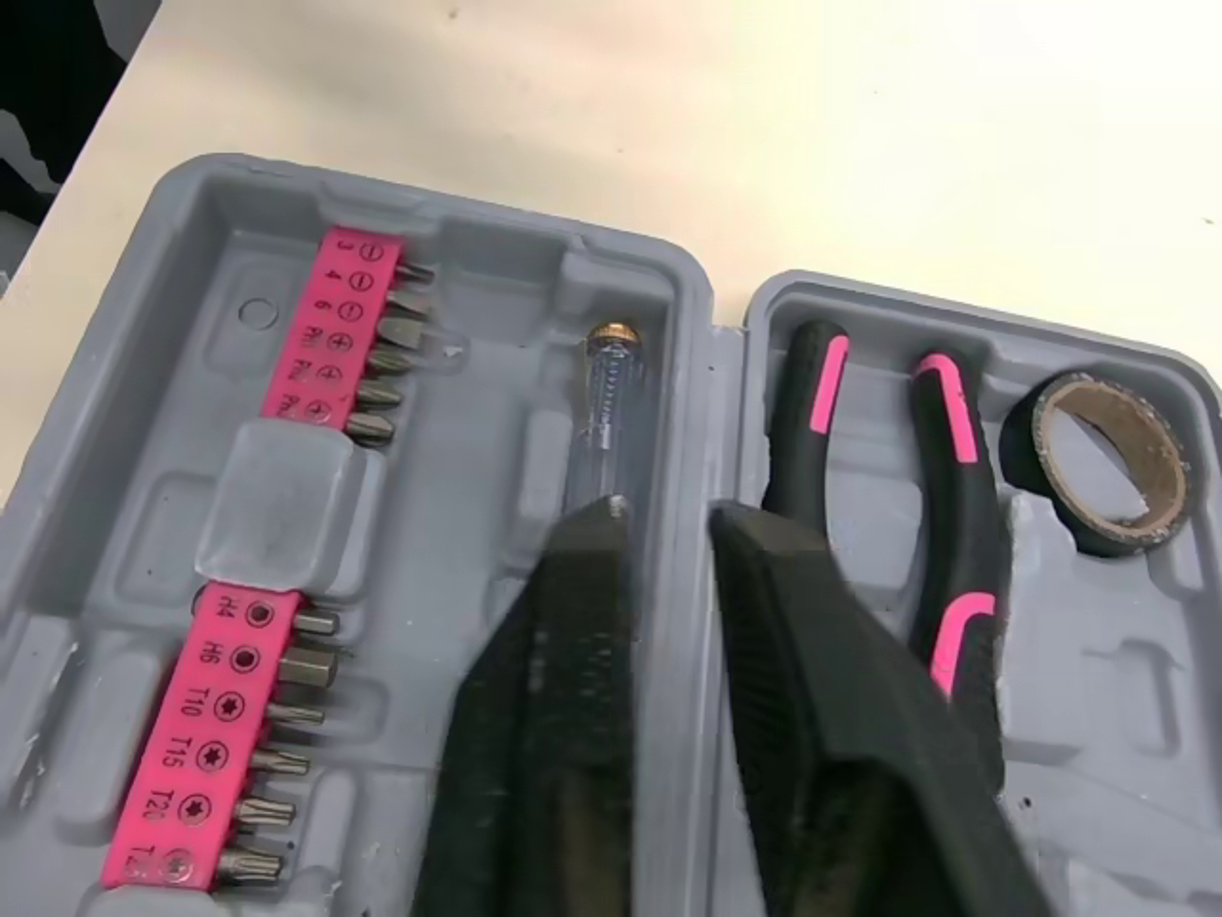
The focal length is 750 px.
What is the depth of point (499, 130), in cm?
19.6
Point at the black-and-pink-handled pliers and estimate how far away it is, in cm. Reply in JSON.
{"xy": [951, 635], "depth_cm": 14.8}
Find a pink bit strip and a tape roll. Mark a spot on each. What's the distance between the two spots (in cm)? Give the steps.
Pink bit strip: at (951, 383), depth ~ 16.9 cm
Tape roll: at (1117, 411), depth ~ 18.1 cm
Offset across the image ~ 4.7 cm
Depth offset = 18.1 - 16.9 = 1.2 cm
Distance = sqrt(offset across the image**2 + depth offset**2) = sqrt(4.7**2 + 1.2**2) = 4.9 cm
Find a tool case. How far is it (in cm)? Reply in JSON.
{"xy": [155, 482], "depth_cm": 14.6}
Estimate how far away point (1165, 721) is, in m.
0.156
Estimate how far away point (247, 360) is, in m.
0.159
